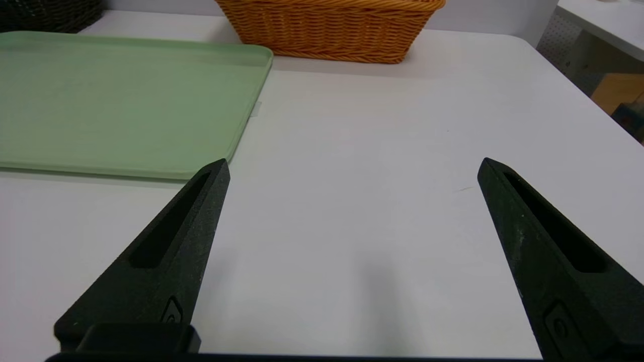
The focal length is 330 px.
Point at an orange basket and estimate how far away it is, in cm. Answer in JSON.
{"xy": [354, 30], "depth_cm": 40.6}
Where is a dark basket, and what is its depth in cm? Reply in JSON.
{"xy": [38, 15], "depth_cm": 43.8}
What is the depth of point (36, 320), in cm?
17.9
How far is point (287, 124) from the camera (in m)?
0.330
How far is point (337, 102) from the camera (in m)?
0.366
